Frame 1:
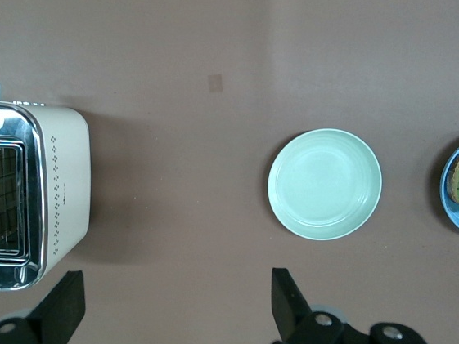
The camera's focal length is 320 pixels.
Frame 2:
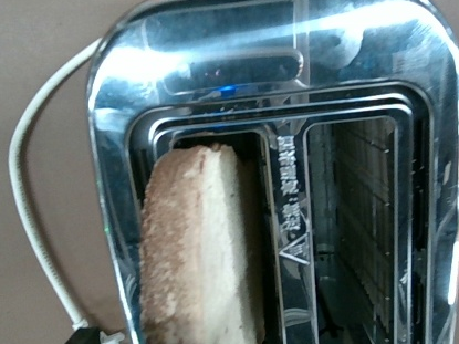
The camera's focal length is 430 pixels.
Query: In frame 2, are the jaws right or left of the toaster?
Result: left
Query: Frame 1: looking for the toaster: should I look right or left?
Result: left
